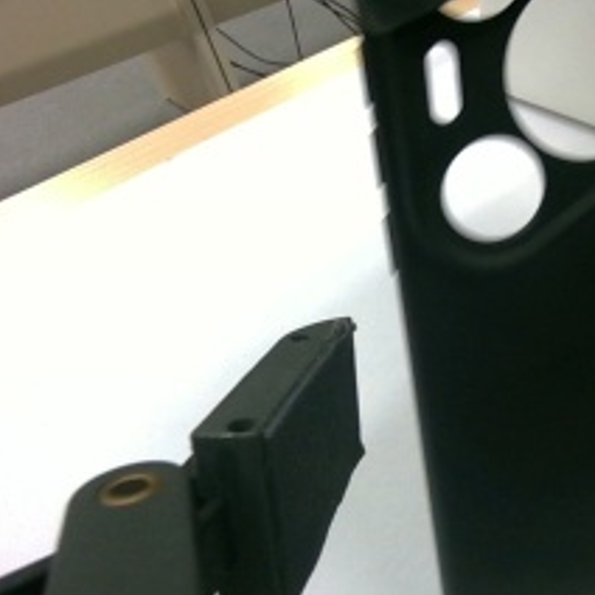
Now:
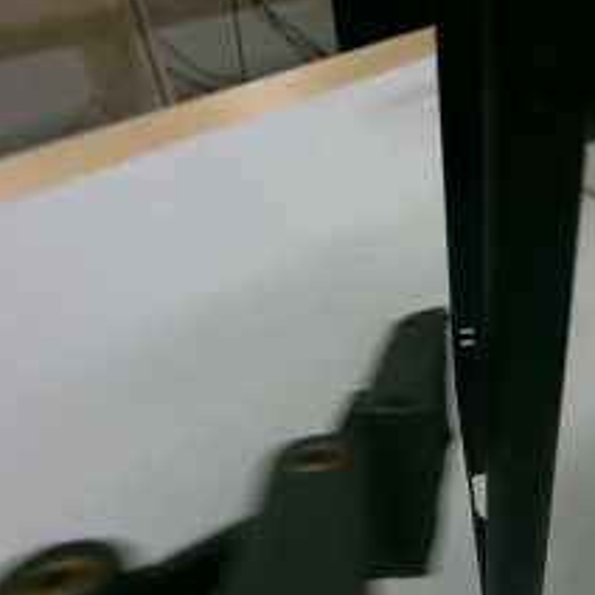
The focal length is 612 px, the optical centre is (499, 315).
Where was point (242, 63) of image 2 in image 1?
[298, 43]
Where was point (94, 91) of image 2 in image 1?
[170, 91]
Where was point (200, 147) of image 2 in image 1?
[246, 133]
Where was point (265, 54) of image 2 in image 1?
[317, 32]
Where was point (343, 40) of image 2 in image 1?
hidden
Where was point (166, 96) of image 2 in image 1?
[232, 87]
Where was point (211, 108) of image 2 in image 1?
[257, 94]
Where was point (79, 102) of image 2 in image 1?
[158, 103]
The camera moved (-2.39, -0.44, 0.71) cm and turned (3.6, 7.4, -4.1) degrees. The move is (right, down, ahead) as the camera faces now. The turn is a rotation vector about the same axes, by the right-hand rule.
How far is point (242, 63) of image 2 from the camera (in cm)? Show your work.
In image 1: (298, 43)
Lens distortion: small
With the camera's turn undone = (298, 43) rotated by (-3.6, -7.4, 4.1) degrees = (233, 59)
Shift in x = 233 - 242 = -9 px, too small to triangulate
Estimated depth ≈ 169.3 cm
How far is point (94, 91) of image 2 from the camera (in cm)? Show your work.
In image 1: (170, 91)
Lens distortion: too large to triangulate
Estimated depth ≈ 177.0 cm
